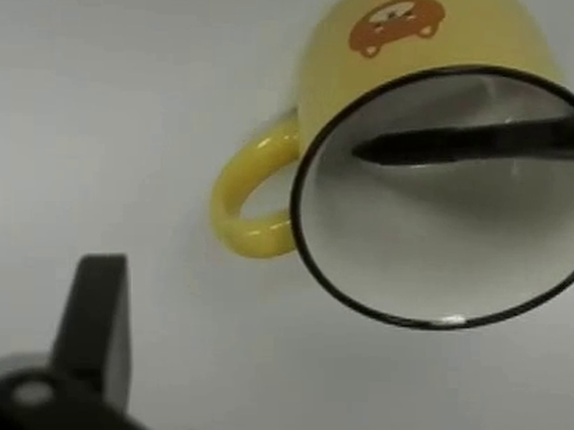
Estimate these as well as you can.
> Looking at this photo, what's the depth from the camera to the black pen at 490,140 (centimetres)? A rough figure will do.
Approx. 32 cm
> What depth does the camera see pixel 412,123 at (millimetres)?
Approx. 362 mm
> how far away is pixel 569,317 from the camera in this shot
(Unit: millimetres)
Approx. 450 mm
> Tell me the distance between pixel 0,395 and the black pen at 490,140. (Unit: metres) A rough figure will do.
Approx. 0.23 m
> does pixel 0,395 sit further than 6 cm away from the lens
Yes
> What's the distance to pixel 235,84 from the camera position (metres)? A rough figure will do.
Approx. 0.37 m
